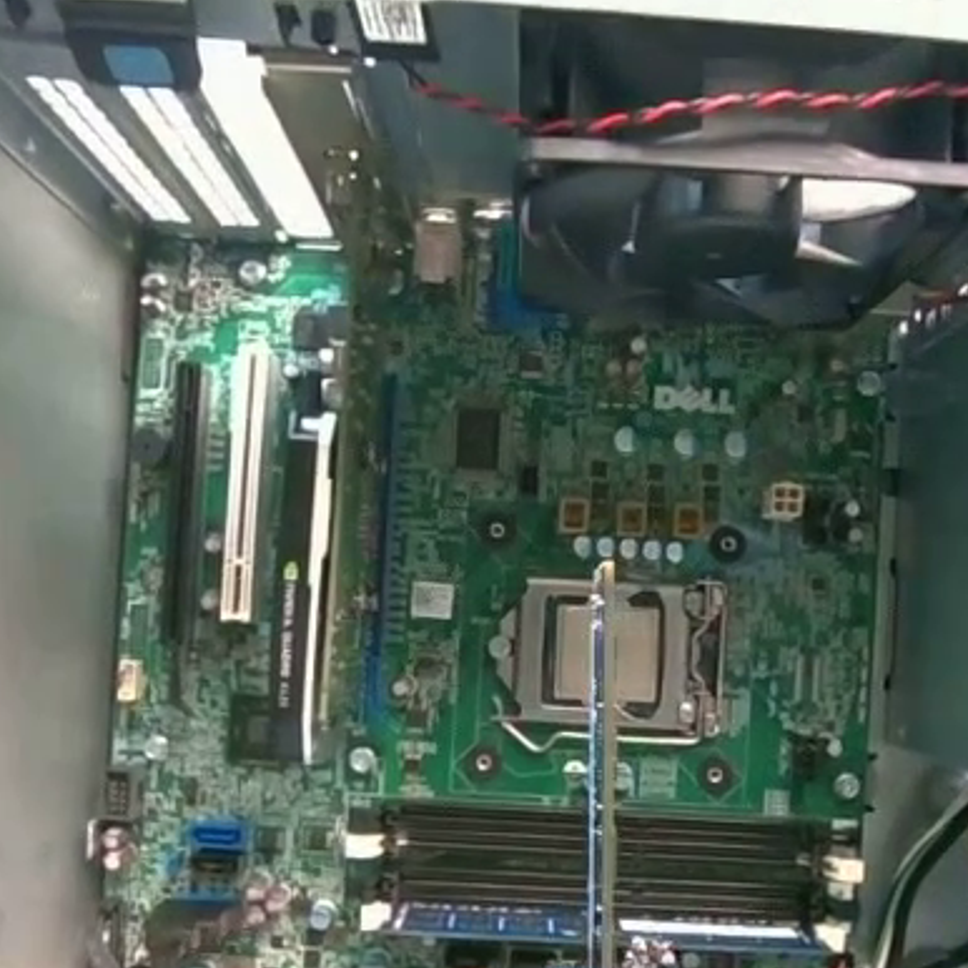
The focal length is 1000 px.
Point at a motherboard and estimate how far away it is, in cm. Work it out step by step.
Location: (387, 472)
Endpoints: (121, 600), (872, 640)
Apparent span = √((872 − 121)² + (640 − 600)²) = 752 px
Actual span ≈ 24.4 cm
Distance from the camera = focal length × actual span ÷ apparent span = 1000 × 24.4 ÷ 752 = 32.4 cm
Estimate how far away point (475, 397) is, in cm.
32.3
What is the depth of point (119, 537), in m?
0.324
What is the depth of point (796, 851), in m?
0.319
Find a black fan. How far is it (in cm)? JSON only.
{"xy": [773, 216], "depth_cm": 21.3}
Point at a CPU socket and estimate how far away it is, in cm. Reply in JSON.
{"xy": [668, 625], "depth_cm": 31.9}
